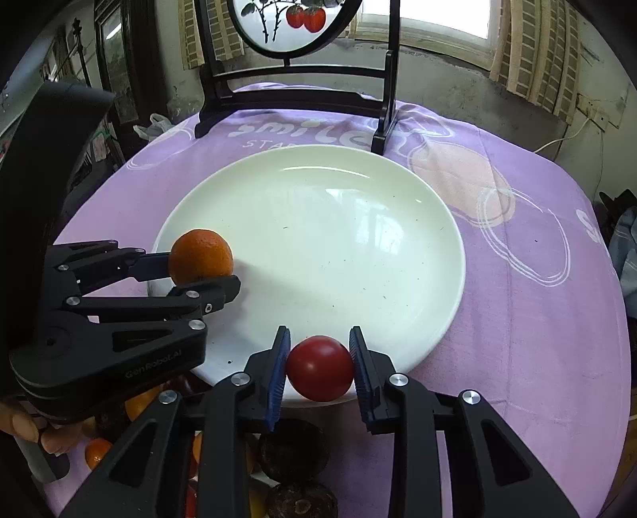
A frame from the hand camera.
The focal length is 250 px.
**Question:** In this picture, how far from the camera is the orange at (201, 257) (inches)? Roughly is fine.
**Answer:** 6in.

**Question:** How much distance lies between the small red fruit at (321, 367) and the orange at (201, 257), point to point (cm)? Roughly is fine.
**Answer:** 10cm.

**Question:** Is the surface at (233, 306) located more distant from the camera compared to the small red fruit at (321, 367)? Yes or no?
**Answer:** Yes.

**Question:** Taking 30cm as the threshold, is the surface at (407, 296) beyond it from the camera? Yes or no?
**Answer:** No.

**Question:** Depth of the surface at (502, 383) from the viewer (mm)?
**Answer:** 133mm.

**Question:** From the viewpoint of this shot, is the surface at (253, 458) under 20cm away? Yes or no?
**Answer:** Yes.

